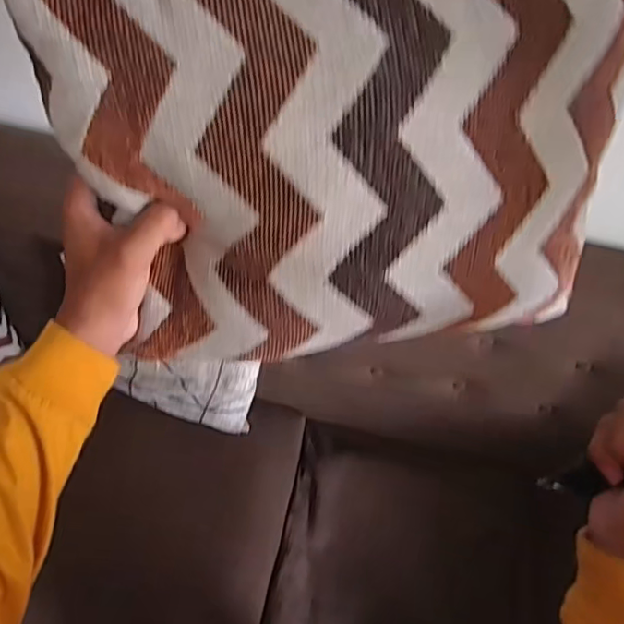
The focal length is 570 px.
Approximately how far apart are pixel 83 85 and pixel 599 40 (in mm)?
263

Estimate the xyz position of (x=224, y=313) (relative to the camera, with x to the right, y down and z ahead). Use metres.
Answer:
(-0.055, 0.001, 0.352)

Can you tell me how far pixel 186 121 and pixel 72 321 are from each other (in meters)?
0.15

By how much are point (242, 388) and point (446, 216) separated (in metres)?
0.74

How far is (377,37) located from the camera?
0.27 meters

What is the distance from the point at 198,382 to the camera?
3.316 feet

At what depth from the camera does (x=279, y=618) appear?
0.98 meters

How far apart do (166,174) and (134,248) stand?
0.05m

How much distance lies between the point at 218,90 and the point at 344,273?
0.12m

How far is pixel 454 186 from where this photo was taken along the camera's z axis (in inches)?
12.20

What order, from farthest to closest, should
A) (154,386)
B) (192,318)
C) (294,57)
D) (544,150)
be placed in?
1. (154,386)
2. (192,318)
3. (544,150)
4. (294,57)

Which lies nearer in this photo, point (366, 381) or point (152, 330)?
point (152, 330)

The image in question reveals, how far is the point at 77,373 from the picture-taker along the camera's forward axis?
1.104 feet

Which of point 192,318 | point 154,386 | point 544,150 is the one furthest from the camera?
point 154,386

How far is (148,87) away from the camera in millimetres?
264

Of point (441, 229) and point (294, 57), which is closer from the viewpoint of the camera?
point (294, 57)

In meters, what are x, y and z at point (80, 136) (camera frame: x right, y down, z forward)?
(-0.121, -0.092, 0.285)

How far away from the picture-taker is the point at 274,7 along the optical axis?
261mm

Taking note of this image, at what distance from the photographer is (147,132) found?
0.909ft

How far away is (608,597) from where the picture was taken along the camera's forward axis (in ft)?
1.13

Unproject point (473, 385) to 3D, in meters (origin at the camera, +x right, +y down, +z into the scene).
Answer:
(0.285, 0.131, 1.067)

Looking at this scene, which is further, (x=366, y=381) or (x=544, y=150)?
(x=366, y=381)

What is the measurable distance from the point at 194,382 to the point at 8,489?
68.7 cm
